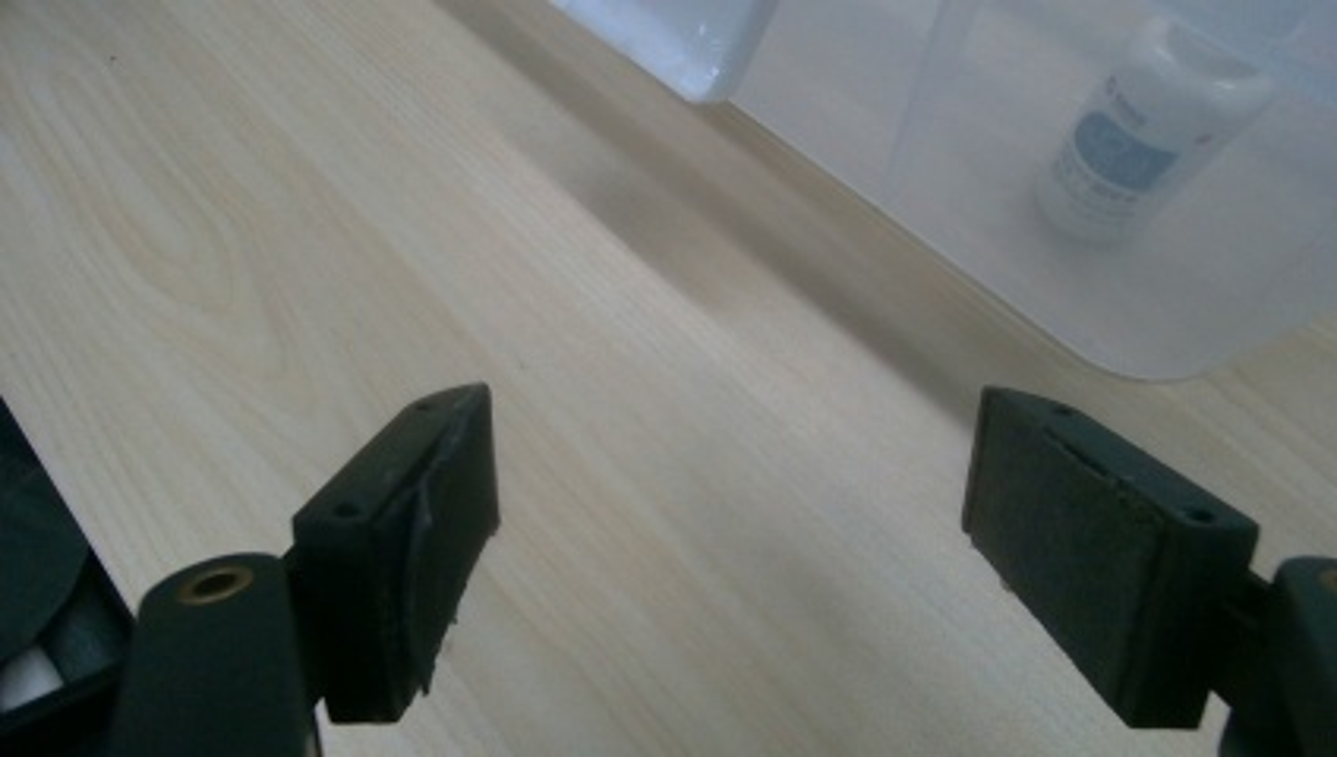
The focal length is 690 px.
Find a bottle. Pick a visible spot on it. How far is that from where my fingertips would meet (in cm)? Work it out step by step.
Where the fingertips would meet: pixel (721, 418), depth ≈ 11.2 cm
Bottle: pixel (1152, 130), depth ≈ 14.7 cm
Ahead = object depth - fingertip depth = 14.7 - 11.2 = 3.5 cm
Right of the fingertips ≈ 9.6 cm
Down from the fingertips ≈ -6.0 cm
Distance = √(ahead² + right² + down²) = √(3.5² + 9.6² + (-6.0)²) = 11.8 cm
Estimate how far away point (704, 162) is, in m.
0.205
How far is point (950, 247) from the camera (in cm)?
18.9
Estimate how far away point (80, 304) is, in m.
0.204
